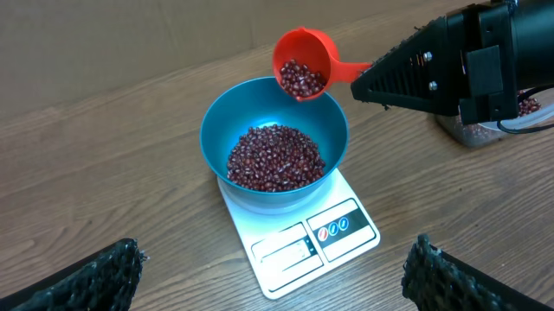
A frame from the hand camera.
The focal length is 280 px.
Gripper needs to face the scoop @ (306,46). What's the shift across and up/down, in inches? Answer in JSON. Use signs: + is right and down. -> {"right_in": 1.1, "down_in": -1.9}
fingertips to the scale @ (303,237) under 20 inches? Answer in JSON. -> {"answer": true}
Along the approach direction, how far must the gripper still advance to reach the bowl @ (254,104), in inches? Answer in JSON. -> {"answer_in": 11.8}
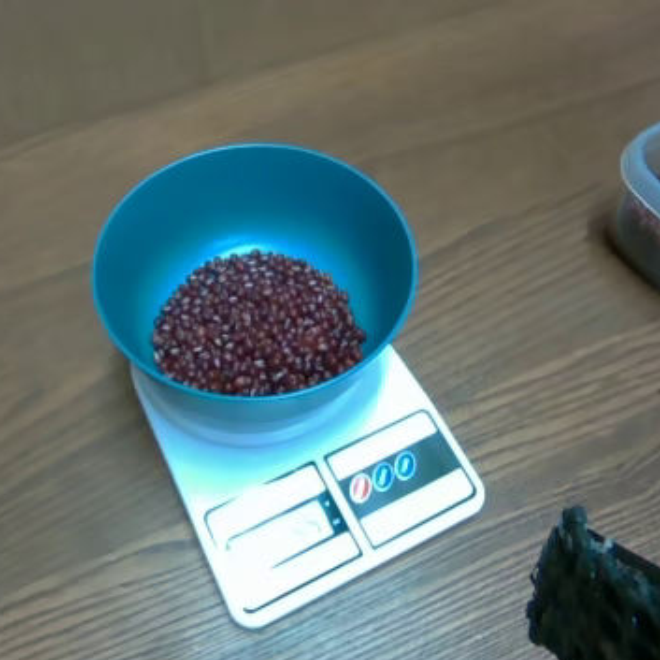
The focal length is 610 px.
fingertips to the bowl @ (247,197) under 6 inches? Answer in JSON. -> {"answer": false}
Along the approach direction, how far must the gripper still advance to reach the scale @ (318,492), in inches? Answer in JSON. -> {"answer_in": 7.4}
